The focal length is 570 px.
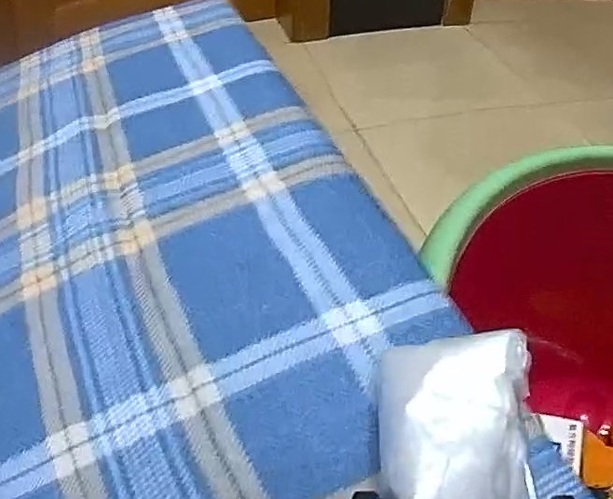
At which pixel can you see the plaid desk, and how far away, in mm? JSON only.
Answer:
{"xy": [13, 325], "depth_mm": 172}

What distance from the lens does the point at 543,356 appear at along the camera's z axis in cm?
36.7

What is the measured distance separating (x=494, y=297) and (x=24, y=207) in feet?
0.740

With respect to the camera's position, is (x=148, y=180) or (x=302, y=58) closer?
(x=148, y=180)

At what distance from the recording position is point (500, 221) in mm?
241

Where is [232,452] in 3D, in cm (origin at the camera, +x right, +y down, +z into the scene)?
(-2.0, 4.9, 13.6)

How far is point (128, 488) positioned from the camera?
0.132 meters

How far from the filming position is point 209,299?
0.557 ft

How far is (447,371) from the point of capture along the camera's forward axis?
122mm

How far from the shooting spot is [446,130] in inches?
47.75

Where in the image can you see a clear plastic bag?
[456, 484]

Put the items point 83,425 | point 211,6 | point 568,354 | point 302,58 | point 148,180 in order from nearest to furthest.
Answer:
point 83,425 < point 148,180 < point 211,6 < point 568,354 < point 302,58

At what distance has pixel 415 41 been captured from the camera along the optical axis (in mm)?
1525

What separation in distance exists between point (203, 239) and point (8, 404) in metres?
0.081

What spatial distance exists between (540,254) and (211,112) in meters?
0.176

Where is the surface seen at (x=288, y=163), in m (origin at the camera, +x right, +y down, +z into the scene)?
(-0.008, -0.031, 0.210)

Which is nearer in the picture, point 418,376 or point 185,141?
point 418,376

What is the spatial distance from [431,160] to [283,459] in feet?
3.480

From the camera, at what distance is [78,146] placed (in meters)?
0.235
